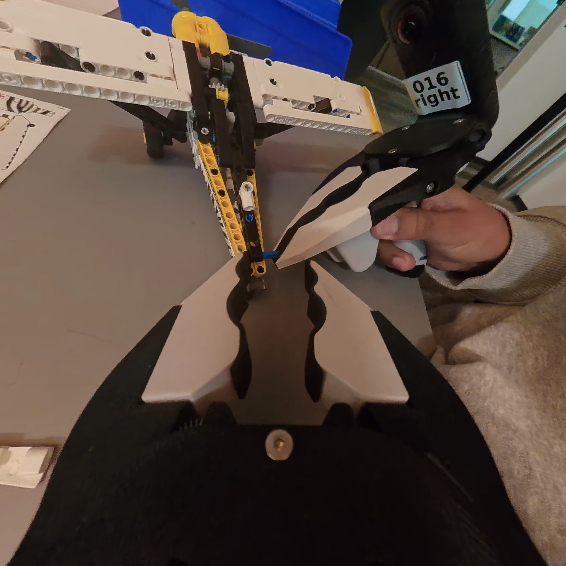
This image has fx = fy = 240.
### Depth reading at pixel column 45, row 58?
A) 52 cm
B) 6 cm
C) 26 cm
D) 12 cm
D) 12 cm

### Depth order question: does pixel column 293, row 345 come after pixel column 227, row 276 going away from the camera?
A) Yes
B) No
A) Yes

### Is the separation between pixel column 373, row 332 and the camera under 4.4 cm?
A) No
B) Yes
A) No

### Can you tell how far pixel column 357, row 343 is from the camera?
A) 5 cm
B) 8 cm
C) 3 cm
B) 8 cm

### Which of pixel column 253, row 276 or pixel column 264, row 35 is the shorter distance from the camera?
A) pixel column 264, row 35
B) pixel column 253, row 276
B) pixel column 253, row 276

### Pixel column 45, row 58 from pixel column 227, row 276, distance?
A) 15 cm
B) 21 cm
A) 15 cm

